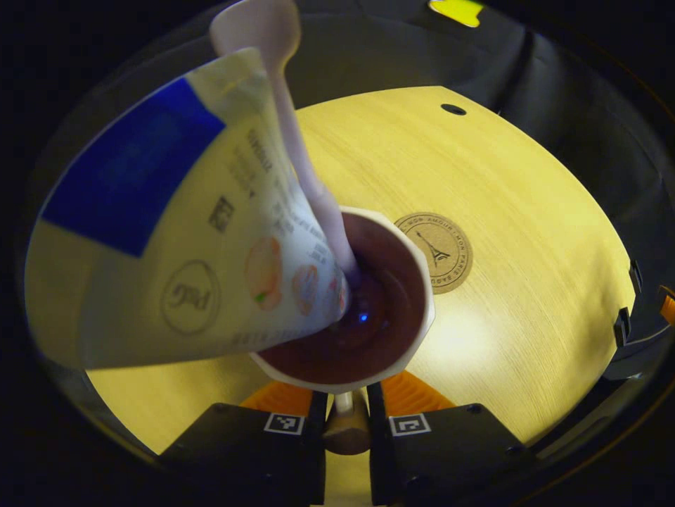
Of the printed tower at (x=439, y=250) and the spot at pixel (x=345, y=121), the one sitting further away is the spot at pixel (x=345, y=121).
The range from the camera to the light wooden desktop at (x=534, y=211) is 0.224 meters.
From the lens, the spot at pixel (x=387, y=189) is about 0.243 meters away.
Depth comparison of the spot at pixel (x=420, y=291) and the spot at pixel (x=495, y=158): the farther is the spot at pixel (x=495, y=158).
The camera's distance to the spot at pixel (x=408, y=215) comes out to 0.229 meters.
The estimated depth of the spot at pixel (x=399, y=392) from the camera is 0.082 meters.
